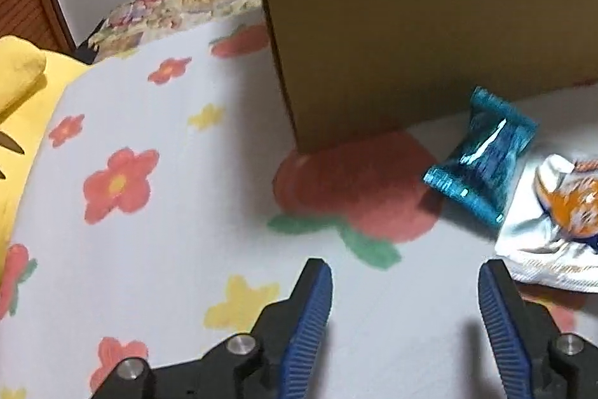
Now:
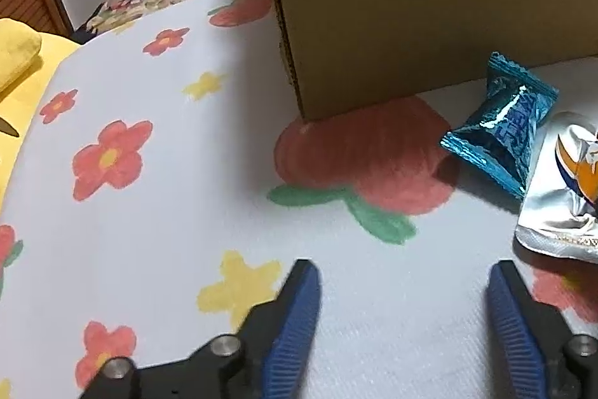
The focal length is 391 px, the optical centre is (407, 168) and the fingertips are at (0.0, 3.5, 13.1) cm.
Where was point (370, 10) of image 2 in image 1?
[358, 53]
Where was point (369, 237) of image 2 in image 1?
[358, 262]
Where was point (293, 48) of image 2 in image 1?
[287, 84]
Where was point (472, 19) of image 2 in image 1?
[455, 57]
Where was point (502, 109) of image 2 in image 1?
[482, 143]
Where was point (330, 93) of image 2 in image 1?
[323, 126]
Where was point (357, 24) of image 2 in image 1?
[346, 66]
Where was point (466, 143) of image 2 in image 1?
[449, 175]
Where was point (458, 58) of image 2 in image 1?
[443, 91]
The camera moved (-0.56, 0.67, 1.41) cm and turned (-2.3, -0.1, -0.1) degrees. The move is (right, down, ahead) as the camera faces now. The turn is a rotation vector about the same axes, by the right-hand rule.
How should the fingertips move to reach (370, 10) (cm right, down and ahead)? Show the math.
In image 1: (358, 53)
Lens distortion: too large to triangulate
Estimated depth: about 13.8 cm
Right of the camera: about -1.4 cm
Down from the camera: about -5.9 cm
From the fingertips = (right, down, depth) - fingertips = (-1.4, -5.9, 13.8) - (0.0, 3.5, 13.1) = (-1.4, -9.4, 0.7) cm
Would the fingertips close on that exact spot? no
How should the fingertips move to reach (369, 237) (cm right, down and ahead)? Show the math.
In image 1: (358, 262)
Lens distortion: too large to triangulate
Estimated depth: about 13.6 cm
Right of the camera = (x - centre x) * depth / focal length = (369 - 407) * 13.6 / 391 = -1.3 cm
Down from the camera = (y - centre y) * depth / focal length = (237 - 168) * 13.6 / 391 = 2.4 cm
From the fingertips = (right, down, depth) - fingertips = (-1.3, 2.4, 13.6) - (0.0, 3.5, 13.1) = (-1.3, -1.1, 0.5) cm
Would the fingertips close on that exact spot? maybe
